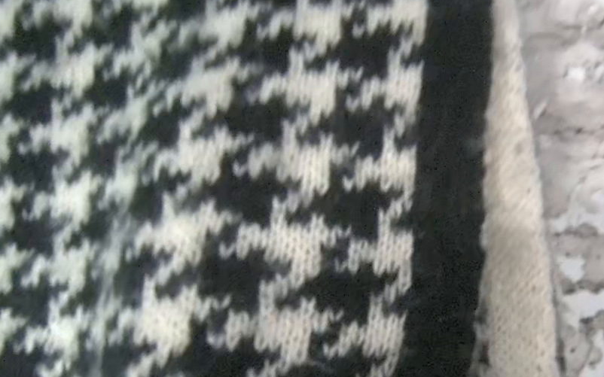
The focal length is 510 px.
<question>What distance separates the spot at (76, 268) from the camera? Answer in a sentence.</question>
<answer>The distance between the lens and the spot at (76, 268) is 0.160 m.</answer>
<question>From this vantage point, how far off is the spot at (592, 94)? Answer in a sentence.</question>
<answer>In camera coordinates, the spot at (592, 94) has a depth of 0.131 m.</answer>
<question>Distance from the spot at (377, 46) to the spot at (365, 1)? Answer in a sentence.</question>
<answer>The distance separating the spot at (365, 1) and the spot at (377, 46) is roughly 0.013 m.</answer>
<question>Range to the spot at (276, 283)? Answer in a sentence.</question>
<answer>From the look of it, the spot at (276, 283) is 0.127 m from the camera.</answer>
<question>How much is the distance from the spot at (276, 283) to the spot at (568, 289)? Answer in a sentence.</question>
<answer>As the crow flies, the spot at (276, 283) to the spot at (568, 289) is 0.077 m.</answer>
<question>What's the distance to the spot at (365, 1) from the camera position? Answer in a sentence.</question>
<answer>The camera is separated from the spot at (365, 1) by 0.142 m.</answer>
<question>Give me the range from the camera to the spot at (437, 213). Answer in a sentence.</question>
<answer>Relative to the camera, the spot at (437, 213) sits at a depth of 0.119 m.</answer>
